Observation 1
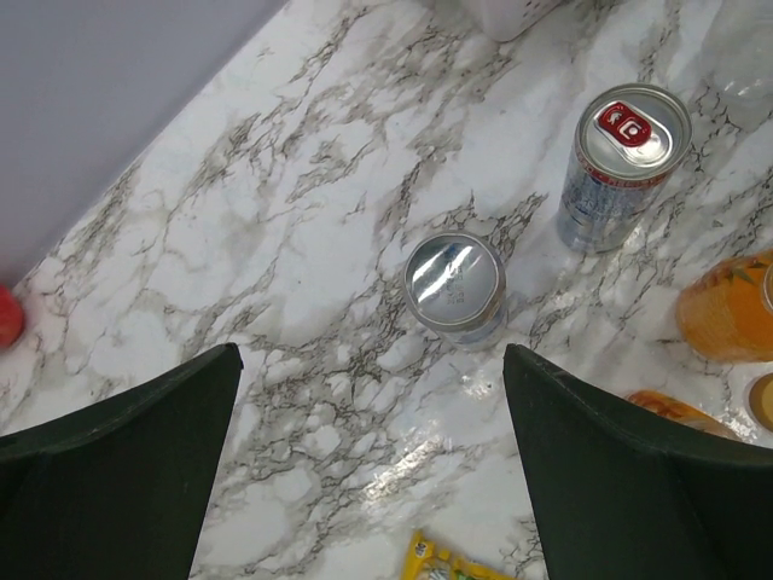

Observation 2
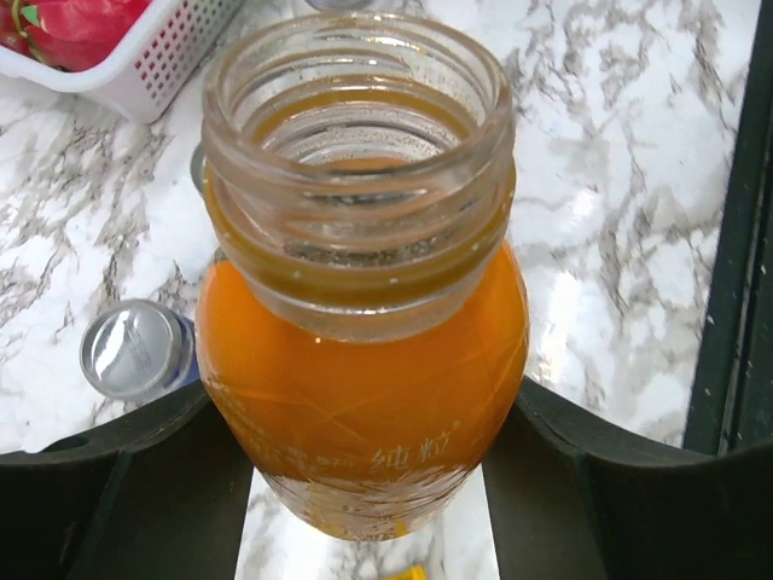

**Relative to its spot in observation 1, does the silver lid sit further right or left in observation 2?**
left

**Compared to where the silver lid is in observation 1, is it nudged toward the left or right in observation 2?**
left

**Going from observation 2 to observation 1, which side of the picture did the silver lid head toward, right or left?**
right

